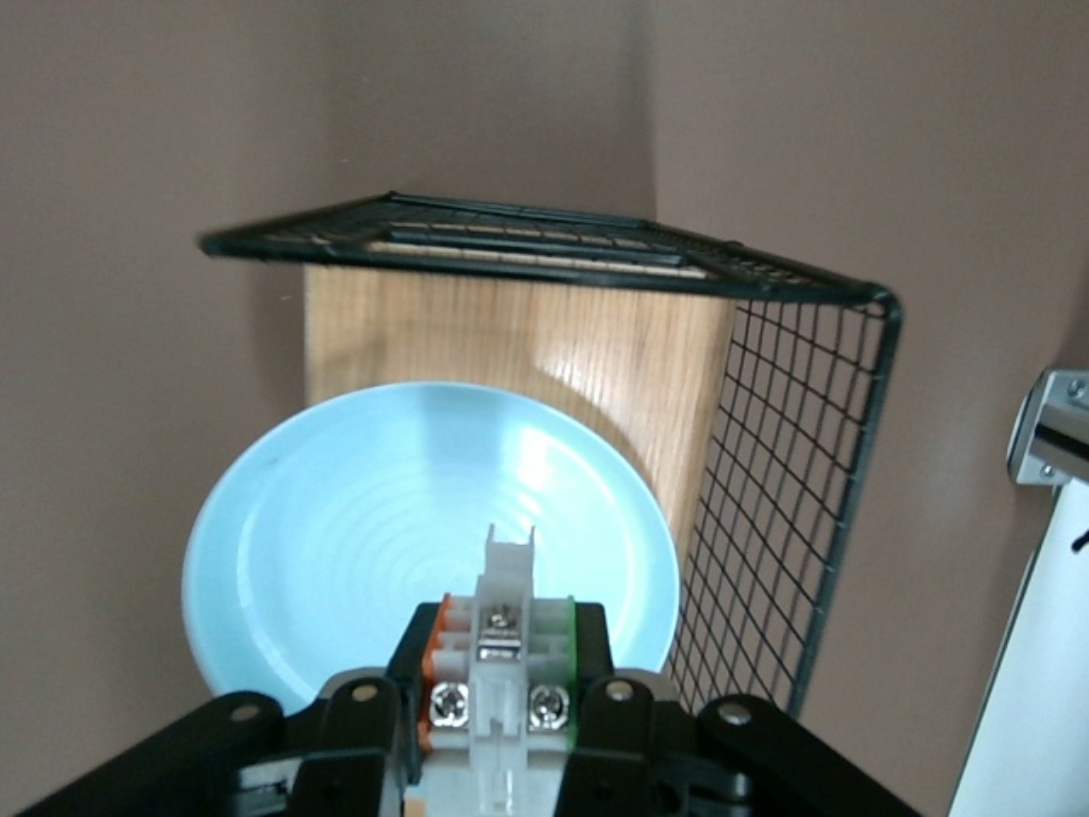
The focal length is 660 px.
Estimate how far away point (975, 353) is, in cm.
42.6
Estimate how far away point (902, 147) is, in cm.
38.0
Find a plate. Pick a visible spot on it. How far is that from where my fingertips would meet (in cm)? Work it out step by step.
Where the fingertips would meet: at (508, 665), depth ≈ 16.4 cm
Plate: at (353, 518), depth ≈ 25.5 cm
Ahead = object depth − fingertip depth = 25.5 − 16.4 = 9.1 cm
Right of the fingertips ≈ -6.6 cm
Down from the fingertips ≈ -2.3 cm
Distance = √(ahead² + right² + down²) = √(9.1² + (-6.6)² + (-2.3)²) = 11.5 cm
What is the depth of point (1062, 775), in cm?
56.6
